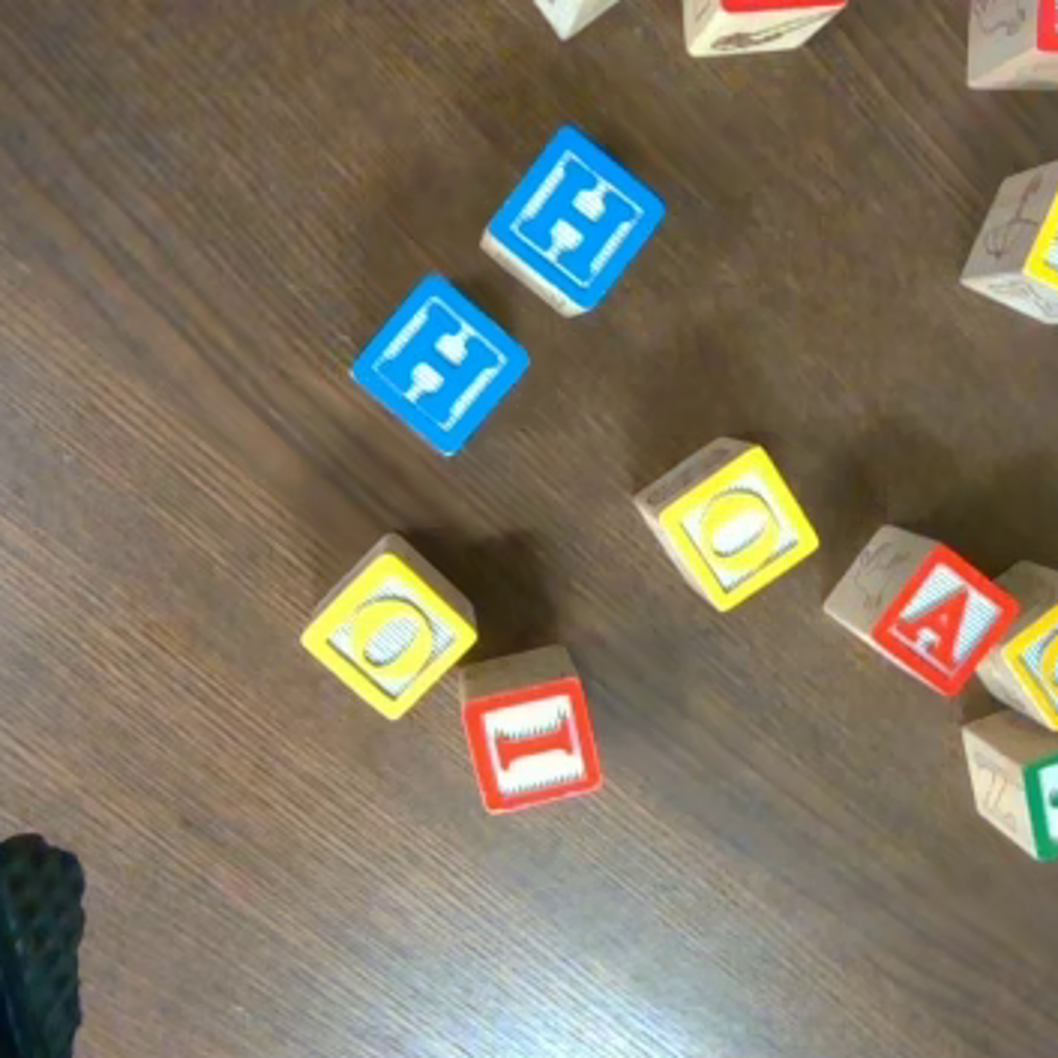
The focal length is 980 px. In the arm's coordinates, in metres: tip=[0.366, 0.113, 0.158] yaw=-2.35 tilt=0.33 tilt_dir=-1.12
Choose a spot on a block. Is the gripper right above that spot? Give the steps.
Block: pixel (388, 633)
Going straight down, the gripper lands at: (482, 578)
Error right in the picture ≈ -0.023 m
Error up in the picture ≈ -0.008 m
Picture right, in the arm's axes = (cos(yaw), sin(yaw)) = (cos(-2.35), sin(-2.35)) = (-0.703, -0.711)
Picture up, in the arm's axes = (-sin(yaw), cos(yaw)) = (0.711, -0.703)
Move = error right × picture right + error up × picture up = -0.023 × (-0.703, -0.711) + (-0.008) × (0.711, -0.703) = (0.010, 0.022) m
New position = tip + move = (0.366, 0.113) + (0.010, 0.022) = (0.376, 0.135) m
Distance to move = √(0.010² + 0.022²) = 0.024 m
Lined up (within 0.02 m)? 0.024 ≥ 0.02, so no
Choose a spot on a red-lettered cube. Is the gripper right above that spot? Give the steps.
Red-lettered cube: pixel (529, 714)
Going straight down, the gripper lands at: (482, 578)
Error right in the picture ≈ 0.010 m
Error up in the picture ≈ -0.028 m
Picture right, in the arm's axes = (cos(yaw), sin(yaw)) = (cos(-2.35), sin(-2.35)) = (-0.703, -0.711)
Picture up, in the arm's axes = (-sin(yaw), cos(yaw)) = (0.711, -0.703)
Move = error right × picture right + error up × picture up = 0.010 × (-0.703, -0.711) + (-0.028) × (0.711, -0.703) = (-0.027, 0.013) m
New position = tip + move = (0.366, 0.113) + (-0.027, 0.013) = (0.339, 0.126) m
Distance to move = √((-0.027)² + 0.013²) = 0.030 m
Lined up (within 0.02 m)? 0.030 ≥ 0.02, so no
